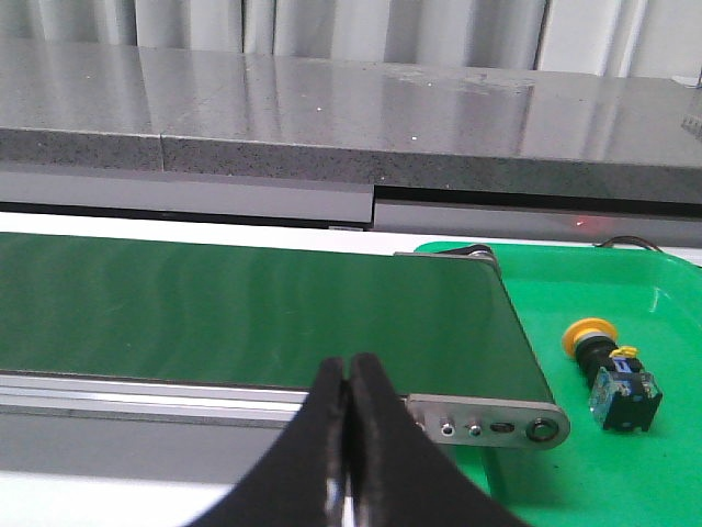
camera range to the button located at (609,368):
35 cm
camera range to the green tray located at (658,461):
33 cm
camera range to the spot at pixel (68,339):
30 cm
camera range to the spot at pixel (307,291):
35 cm
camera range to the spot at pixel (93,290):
34 cm
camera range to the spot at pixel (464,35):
112 cm
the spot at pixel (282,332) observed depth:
31 cm
